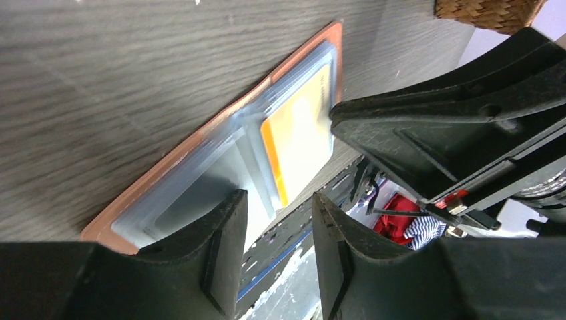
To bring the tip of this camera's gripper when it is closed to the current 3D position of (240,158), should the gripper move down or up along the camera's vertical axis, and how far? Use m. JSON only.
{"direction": "up", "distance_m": 0.020}

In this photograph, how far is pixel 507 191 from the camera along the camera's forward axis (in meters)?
0.16

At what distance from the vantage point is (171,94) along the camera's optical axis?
0.10 metres

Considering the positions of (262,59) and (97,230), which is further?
(262,59)

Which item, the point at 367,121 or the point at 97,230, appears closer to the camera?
the point at 97,230

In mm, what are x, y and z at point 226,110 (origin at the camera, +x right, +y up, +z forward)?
(-25, 23, 128)

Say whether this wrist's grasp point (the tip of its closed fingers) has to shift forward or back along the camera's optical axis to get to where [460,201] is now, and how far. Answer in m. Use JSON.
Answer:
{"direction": "forward", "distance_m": 0.027}

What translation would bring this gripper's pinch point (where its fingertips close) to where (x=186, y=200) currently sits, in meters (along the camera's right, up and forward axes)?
(-0.040, 0.001, -0.021)

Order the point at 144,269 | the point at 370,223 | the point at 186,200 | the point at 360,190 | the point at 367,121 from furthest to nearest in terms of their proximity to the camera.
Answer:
the point at 370,223 → the point at 360,190 → the point at 367,121 → the point at 186,200 → the point at 144,269

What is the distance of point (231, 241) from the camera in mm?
104

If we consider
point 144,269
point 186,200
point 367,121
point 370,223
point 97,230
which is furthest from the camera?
point 370,223

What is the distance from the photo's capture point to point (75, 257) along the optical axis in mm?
33

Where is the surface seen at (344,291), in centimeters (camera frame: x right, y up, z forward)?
(1.5, -3.1, 7.0)

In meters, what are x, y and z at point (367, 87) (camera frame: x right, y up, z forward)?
(0.073, 0.064, 0.249)

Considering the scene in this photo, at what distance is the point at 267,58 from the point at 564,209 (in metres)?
0.21

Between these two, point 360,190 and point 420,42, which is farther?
point 360,190

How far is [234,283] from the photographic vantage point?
11.1 cm

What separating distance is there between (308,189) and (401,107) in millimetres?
122

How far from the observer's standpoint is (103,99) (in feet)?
0.28

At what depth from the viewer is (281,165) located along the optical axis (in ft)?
0.56

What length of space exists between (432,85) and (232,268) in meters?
0.15

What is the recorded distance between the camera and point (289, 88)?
140mm

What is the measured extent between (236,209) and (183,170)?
0.03 meters

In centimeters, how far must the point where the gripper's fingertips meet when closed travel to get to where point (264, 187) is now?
2.5

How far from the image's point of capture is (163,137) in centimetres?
11.1

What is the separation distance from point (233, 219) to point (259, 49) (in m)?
0.07

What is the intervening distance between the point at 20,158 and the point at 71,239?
37 millimetres
